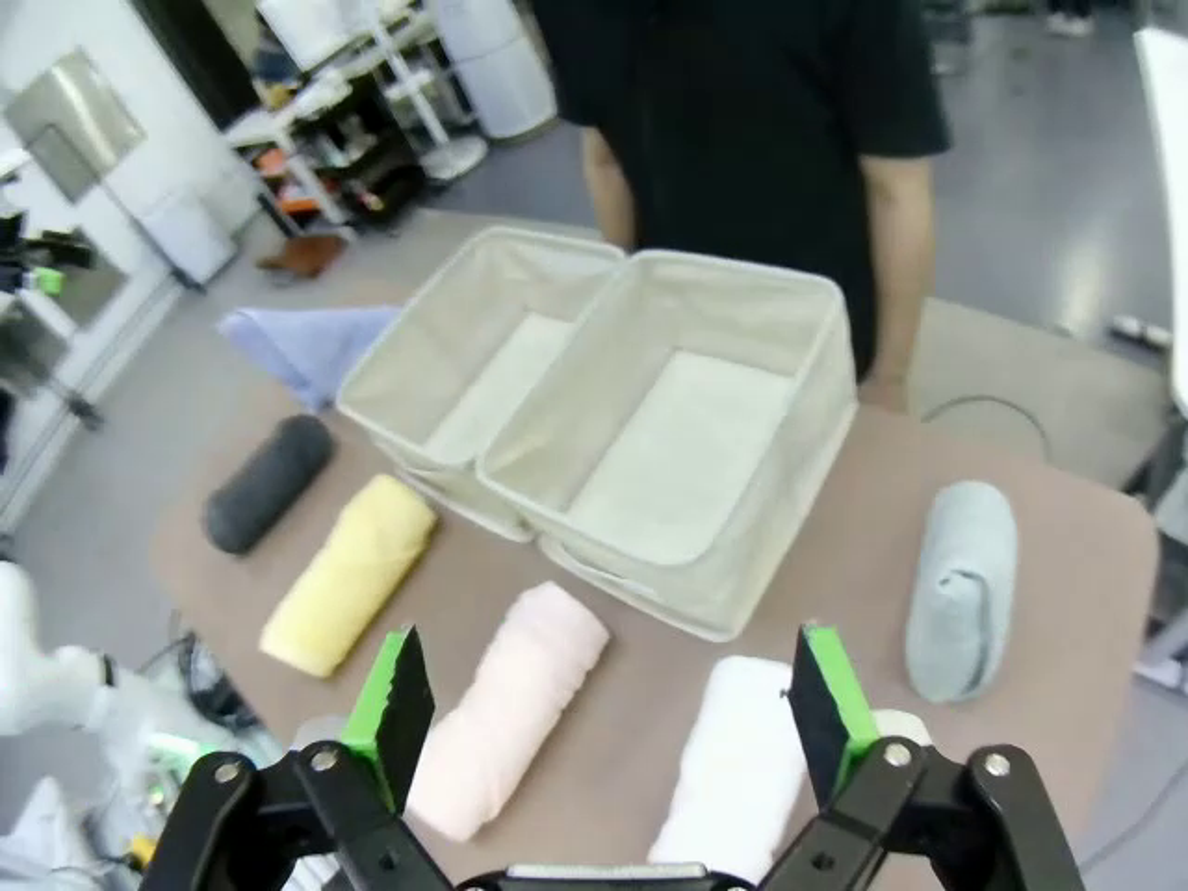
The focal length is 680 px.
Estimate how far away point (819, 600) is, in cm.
53.1
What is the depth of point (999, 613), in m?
0.357
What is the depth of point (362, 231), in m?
3.094
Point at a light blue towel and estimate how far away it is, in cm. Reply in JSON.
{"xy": [958, 620], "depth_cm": 33.3}
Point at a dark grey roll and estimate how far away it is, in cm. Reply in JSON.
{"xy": [253, 500], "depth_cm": 76.6}
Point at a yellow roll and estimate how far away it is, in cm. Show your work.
Pixel: (377, 539)
Opposite edges: (315, 555), (385, 602)
Apparent size = √((385 - 315)² + (602 - 555)²) = 84 px
Actual size ≈ 8.5 cm
Distance = focal length · actual size / apparent size = 680 · 8.5 / 84 = 68.8 cm
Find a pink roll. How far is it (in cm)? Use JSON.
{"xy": [479, 750], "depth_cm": 48.6}
